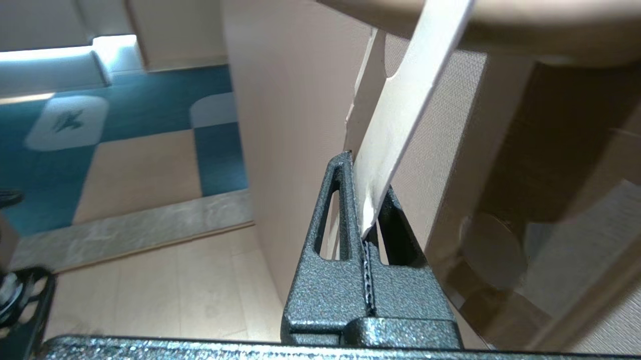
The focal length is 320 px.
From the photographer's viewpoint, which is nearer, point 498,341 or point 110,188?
point 498,341

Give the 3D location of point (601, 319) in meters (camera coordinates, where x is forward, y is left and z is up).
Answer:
(0.125, -0.108, -0.054)

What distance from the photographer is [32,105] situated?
225.0 centimetres

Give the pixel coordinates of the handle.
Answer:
[526,20]

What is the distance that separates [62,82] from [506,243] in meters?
3.104

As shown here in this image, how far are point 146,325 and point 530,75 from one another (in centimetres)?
122.8

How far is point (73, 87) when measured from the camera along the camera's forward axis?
2430mm

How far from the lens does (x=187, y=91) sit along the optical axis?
97.04 inches

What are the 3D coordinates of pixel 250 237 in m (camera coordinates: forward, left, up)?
(1.318, 0.295, -0.233)

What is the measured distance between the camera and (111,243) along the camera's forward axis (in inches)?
50.19

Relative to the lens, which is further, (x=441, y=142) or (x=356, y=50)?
(x=356, y=50)

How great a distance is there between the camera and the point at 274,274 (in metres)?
1.077

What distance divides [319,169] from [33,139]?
230.1cm

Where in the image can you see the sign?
[401, 114]

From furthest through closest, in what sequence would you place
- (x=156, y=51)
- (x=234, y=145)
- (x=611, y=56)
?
(x=156, y=51)
(x=234, y=145)
(x=611, y=56)

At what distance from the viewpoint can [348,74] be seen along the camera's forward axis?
27.8 centimetres

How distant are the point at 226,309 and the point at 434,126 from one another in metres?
1.072

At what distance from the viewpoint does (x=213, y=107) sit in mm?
2271

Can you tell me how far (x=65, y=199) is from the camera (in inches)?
58.88
